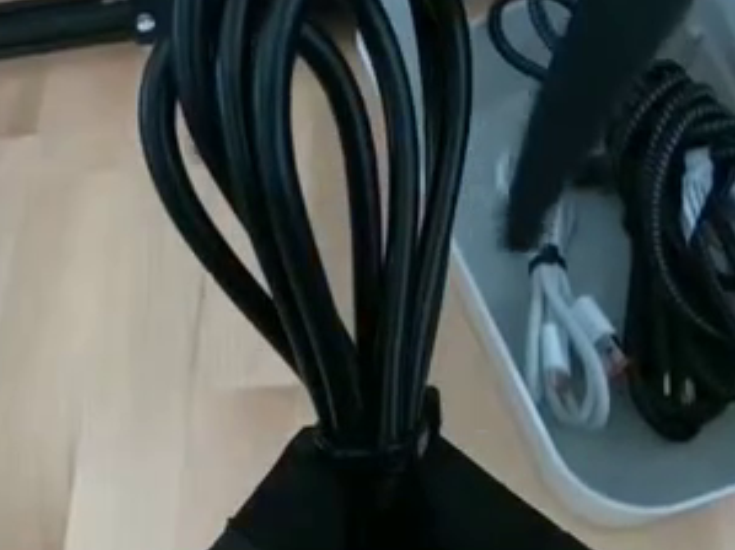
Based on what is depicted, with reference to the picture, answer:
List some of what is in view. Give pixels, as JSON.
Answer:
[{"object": "black USB-C cable", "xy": [330, 151]}]

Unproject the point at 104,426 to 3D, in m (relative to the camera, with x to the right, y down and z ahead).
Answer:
(-0.108, 0.062, 0.315)

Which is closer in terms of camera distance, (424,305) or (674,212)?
(424,305)

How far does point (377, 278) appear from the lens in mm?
99

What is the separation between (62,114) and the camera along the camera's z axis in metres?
0.393

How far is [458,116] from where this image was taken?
9.8 centimetres

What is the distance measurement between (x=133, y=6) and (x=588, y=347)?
274 millimetres

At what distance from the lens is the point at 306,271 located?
3.60 inches

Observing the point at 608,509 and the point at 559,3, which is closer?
the point at 608,509

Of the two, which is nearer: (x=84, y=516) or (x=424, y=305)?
(x=424, y=305)

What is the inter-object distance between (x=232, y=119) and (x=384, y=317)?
0.030 meters

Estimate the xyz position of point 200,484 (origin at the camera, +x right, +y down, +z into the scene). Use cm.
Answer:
(-6.5, 8.1, 29.9)

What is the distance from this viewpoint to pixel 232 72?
8.6 cm

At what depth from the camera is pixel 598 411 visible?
0.265 metres

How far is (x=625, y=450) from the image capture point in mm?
280

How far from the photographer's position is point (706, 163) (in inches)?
10.53

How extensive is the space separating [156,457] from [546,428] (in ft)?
0.492

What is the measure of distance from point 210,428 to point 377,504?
0.233 m
